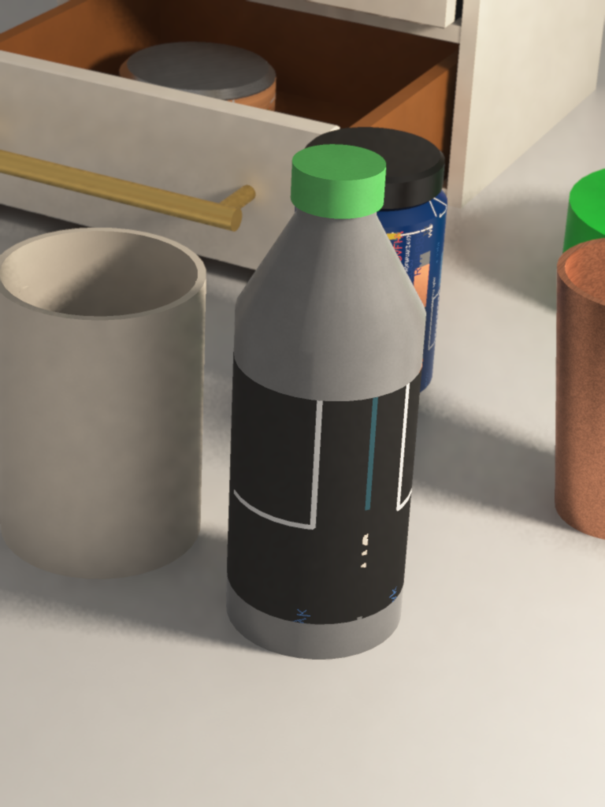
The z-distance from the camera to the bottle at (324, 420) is sixty-three centimetres.
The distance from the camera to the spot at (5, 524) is seventy-three centimetres.
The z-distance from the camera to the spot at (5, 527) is seventy-three centimetres.
